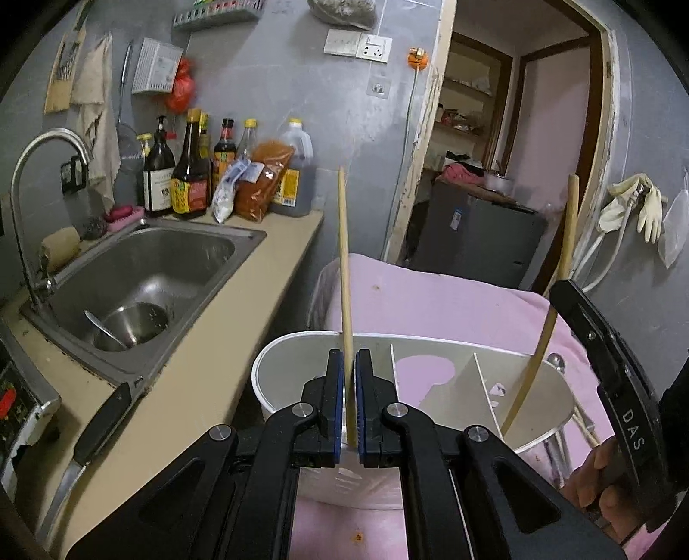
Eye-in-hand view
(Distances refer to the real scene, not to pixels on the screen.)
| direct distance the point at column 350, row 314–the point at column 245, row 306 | 23.3 cm. |
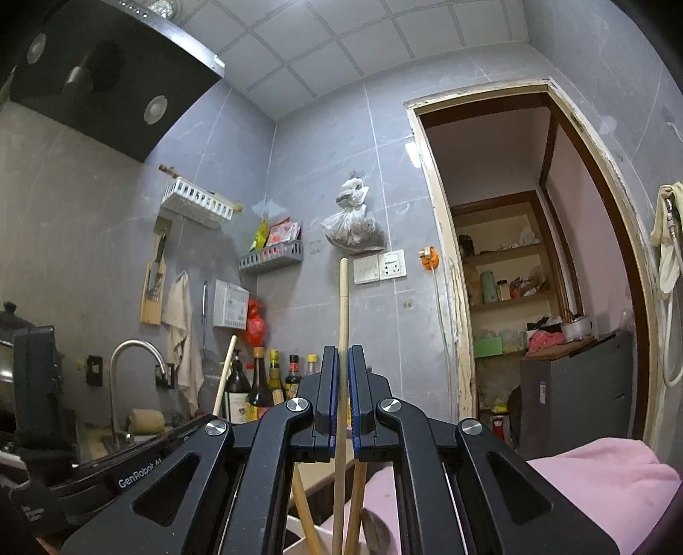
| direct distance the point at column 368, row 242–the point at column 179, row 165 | 76.8 cm. |
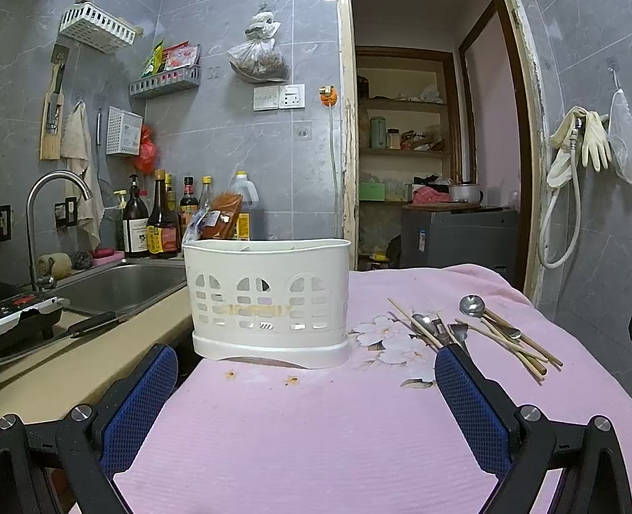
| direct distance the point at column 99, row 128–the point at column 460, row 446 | 112.8 cm. |
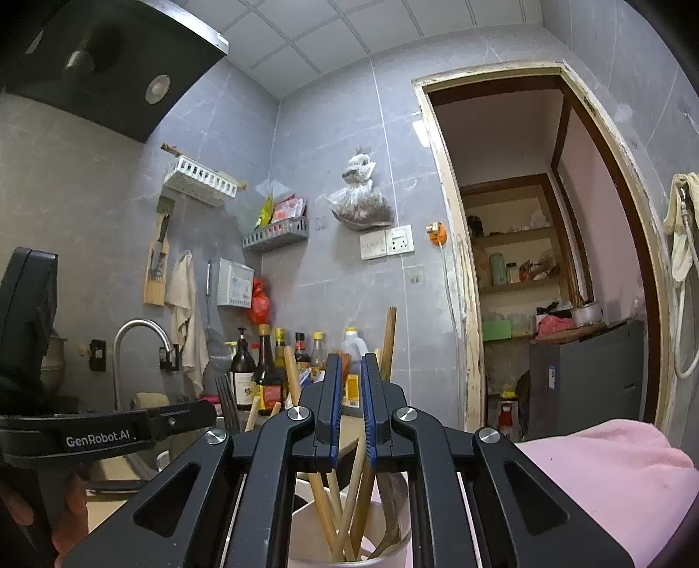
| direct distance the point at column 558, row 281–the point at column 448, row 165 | 154.3 cm. |
